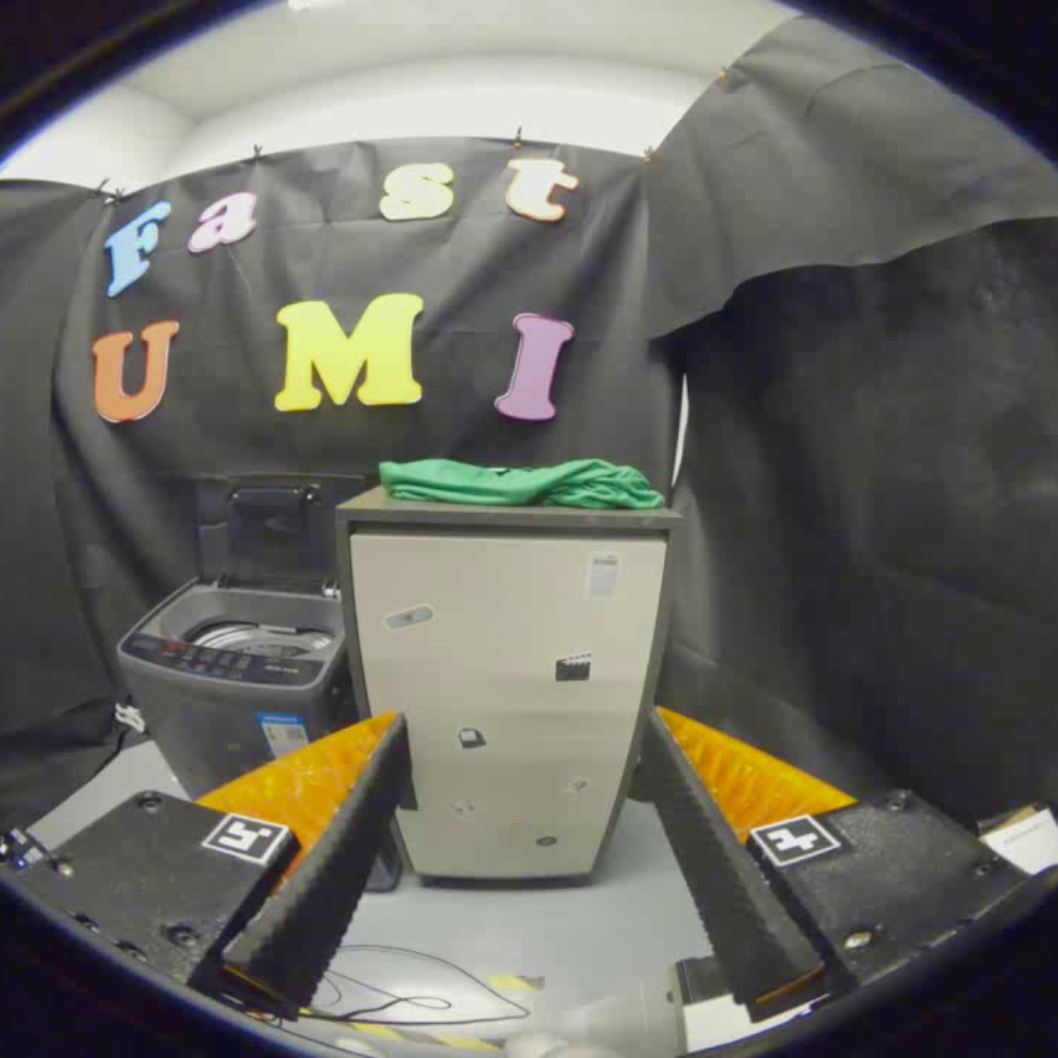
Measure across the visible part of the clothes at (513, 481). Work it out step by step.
Actual size ≈ 33.1 cm
Edge pixels: (379, 478), (649, 485)
Size in the image = sqrt((649 - 379)^2 + (485 - 478)^2) = 270 px
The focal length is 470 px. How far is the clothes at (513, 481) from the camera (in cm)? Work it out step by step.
Depth = focal length * actual size / size in the image = 470 * 33.1 / 270 = 57.6 cm
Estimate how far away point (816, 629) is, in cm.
65.0
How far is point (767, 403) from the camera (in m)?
0.734
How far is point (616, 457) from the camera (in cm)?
109.8
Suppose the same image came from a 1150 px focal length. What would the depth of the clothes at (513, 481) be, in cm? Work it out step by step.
Depth = focal length * actual size / size in the image = 1150 * 33.1 / 270 = 141.0 cm
